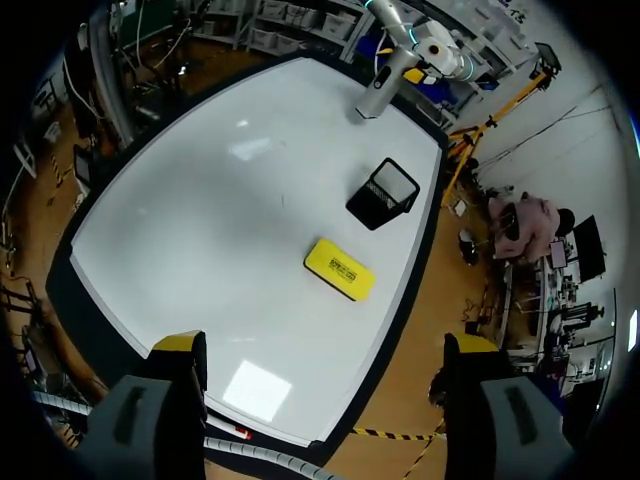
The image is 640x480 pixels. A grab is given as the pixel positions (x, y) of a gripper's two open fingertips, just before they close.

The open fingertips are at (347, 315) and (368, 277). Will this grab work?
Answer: No

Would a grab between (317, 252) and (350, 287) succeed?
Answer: No

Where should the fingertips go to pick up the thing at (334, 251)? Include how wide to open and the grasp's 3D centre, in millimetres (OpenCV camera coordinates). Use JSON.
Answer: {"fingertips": [[325, 294], [349, 252]], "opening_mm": 82, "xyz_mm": [20, 44, 330]}

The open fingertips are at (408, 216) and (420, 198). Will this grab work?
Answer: No

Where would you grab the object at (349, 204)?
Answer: [[362, 179], [401, 219]]

